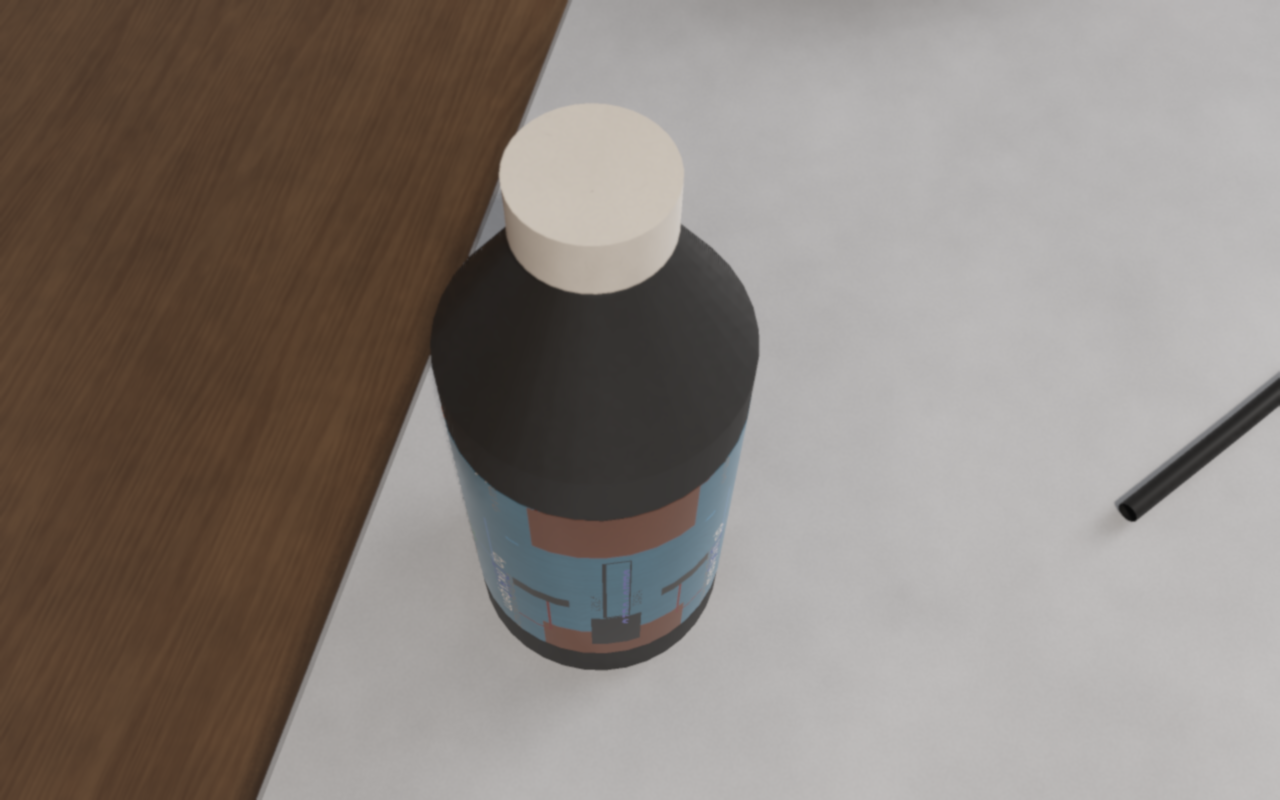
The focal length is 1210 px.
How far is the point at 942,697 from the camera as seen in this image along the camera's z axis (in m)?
0.320

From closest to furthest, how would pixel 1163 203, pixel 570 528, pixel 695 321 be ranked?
1. pixel 695 321
2. pixel 570 528
3. pixel 1163 203

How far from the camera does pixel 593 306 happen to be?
0.206 m

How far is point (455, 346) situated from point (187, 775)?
2.583ft

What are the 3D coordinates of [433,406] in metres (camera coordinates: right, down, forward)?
(-0.061, 0.002, 0.360)

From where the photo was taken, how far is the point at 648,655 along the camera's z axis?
12.57 inches

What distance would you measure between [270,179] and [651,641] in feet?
3.217

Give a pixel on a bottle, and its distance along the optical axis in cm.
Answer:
(596,392), 21.4 cm

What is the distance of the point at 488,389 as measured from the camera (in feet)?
0.728

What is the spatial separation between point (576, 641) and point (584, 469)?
0.305ft

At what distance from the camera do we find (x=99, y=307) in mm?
1101

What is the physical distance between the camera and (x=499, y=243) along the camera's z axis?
0.724 ft

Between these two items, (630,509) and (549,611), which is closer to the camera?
(630,509)

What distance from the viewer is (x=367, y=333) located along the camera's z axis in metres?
1.093

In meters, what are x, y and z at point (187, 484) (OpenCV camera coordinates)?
(-0.379, 0.071, 1.015)

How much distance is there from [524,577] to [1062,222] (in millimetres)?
229

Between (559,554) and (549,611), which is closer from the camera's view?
(559,554)

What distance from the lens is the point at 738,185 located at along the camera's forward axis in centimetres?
40.5
